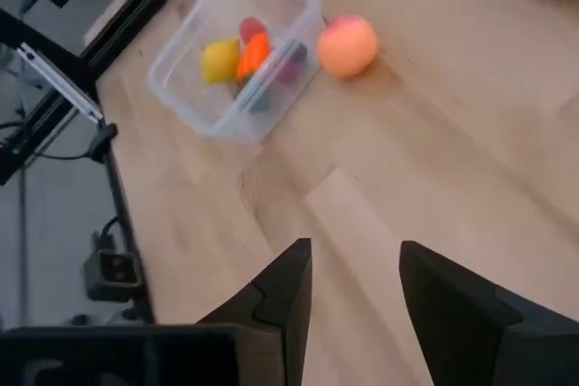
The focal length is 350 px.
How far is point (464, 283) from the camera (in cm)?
7.6
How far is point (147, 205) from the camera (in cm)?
42.9
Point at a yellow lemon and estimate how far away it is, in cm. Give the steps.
Location: (220, 57)
Opposite edges: (220, 41), (220, 82)
Span in pixels = 82 - 41 = 41 px
Physical span ≈ 4.5 cm
Depth = focal length · physical span / span in pixels = 350 · 4.5 / 41 = 38.4 cm
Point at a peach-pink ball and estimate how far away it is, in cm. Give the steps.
Location: (349, 42)
Opposite edges: (324, 67), (370, 25)
Span in pixels = √((370 - 324)² + (67 - 25)²) = 62 px
Physical span ≈ 5.3 cm
Depth = focal length · physical span / span in pixels = 350 · 5.3 / 62 = 29.9 cm
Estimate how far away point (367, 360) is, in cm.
25.0
